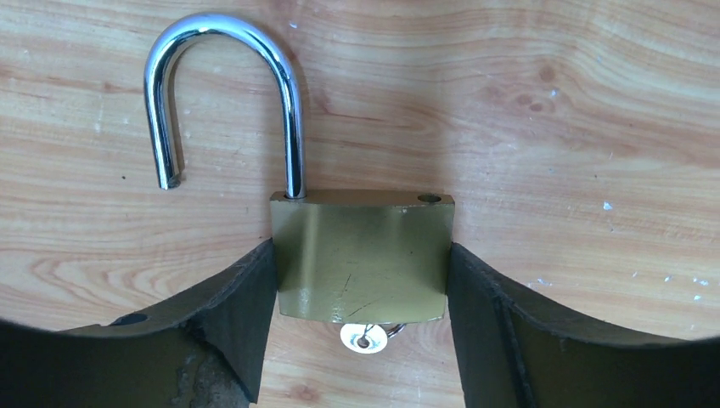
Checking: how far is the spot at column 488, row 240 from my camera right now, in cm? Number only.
14.9

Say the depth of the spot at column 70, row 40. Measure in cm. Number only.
12.4

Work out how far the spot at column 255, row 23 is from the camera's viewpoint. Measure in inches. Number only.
4.8

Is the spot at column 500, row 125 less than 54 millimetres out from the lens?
no

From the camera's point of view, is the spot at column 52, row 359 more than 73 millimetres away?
no

